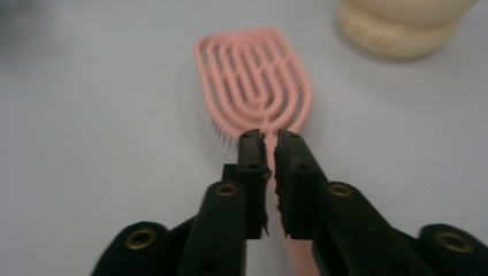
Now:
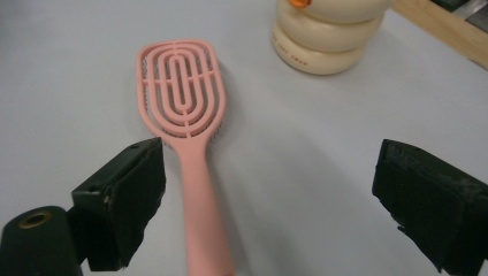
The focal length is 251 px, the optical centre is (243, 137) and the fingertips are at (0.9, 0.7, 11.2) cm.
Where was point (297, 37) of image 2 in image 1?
[383, 9]
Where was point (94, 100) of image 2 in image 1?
[141, 106]
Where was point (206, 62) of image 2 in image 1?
[277, 50]
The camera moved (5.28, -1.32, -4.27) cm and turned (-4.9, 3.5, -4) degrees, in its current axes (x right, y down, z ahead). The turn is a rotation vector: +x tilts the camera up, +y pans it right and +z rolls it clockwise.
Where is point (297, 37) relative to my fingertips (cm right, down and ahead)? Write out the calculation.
In image 1: (383, 9)
Lens distortion: small
Without the rotation = (383, 9) rotated by (4.9, -3.5, 4) degrees = (379, -5)
Shift in x = 379 - 297 = 82 px
Pixels from centre = 379 - 243 = 136 px
Depth = (focal length * move right - pixels from centre * move ahead) / shift = (251 * 5.28 - 136 * (-4.27)) / 82 = (1325.28 - (-580.72)) / 82 = 1906 / 82 = 23.2 cm
Right of the camera = (x - centre x) * depth / focal length = (297 - 243) * 23.2 / 251 = 5.0 cm
Down from the camera = (y - centre y) * depth / focal length = (37 - 137) * 23.2 / 251 = -9.2 cm
Offset = (right, down, depth) - fingertips = (5.0, -9.2, 23.2) - (0.9, 0.7, 11.2) = (4.1, -9.9, 12.0) cm
Would the fingertips close on that exact spot? no
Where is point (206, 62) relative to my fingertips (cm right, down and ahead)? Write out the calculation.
In image 1: (277, 50)
Lens distortion: small
Without the rotation = (277, 50) rotated by (4.9, -3.5, 4) degrees = (269, 28)
Shift in x = 269 - 206 = 63 px
Pixels from centre = 269 - 243 = 26 px
Depth = (focal length * move right - pixels from centre * move ahead) / shift = (251 * 5.28 - 26 * (-4.27)) / 63 = (1325.28 - (-111.02)) / 63 = 1436.3 / 63 = 22.8 cm
Right of the camera = (x - centre x) * depth / focal length = (206 - 243) * 22.8 / 251 = -3.4 cm
Down from the camera = (y - centre y) * depth / focal length = (62 - 137) * 22.8 / 251 = -6.8 cm
Offset = (right, down, depth) - fingertips = (-3.4, -6.8, 22.8) - (0.9, 0.7, 11.2) = (-4.3, -7.5, 11.6) cm
Would the fingertips close on that exact spot? no
